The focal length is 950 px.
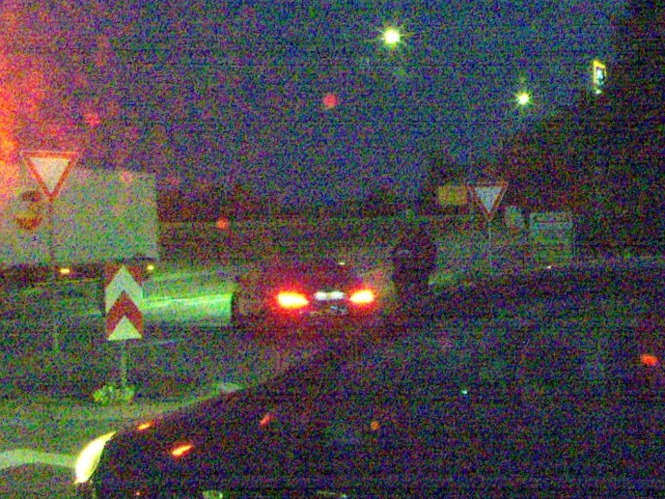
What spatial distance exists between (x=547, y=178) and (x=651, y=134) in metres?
29.2

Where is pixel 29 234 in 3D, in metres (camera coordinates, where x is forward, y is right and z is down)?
(28.12, -8.63, -0.43)

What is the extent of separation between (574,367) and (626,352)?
0.38m

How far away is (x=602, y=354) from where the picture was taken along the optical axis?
8.68ft

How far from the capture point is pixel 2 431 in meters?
8.56

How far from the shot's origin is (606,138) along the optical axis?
1025 inches

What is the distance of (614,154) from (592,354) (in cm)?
2606

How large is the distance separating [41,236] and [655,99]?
17882mm

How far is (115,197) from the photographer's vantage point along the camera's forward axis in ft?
102

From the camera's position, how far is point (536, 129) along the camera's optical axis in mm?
54644

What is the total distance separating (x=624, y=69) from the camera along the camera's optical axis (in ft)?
83.3

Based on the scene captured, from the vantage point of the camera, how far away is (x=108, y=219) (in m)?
30.8

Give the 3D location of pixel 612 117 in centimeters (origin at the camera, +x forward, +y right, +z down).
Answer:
(2537, 770, -348)

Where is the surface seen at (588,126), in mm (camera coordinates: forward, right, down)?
(26045, 7215, -3306)

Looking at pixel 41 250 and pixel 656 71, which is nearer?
pixel 656 71

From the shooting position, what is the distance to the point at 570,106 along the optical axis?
26.9 meters

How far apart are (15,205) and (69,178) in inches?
571

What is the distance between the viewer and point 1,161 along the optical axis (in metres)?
27.4

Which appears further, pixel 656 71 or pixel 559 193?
pixel 559 193

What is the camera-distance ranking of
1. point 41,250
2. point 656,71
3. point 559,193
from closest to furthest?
point 656,71 → point 41,250 → point 559,193

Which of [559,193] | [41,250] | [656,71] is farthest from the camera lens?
[559,193]

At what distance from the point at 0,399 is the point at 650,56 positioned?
21.2 meters
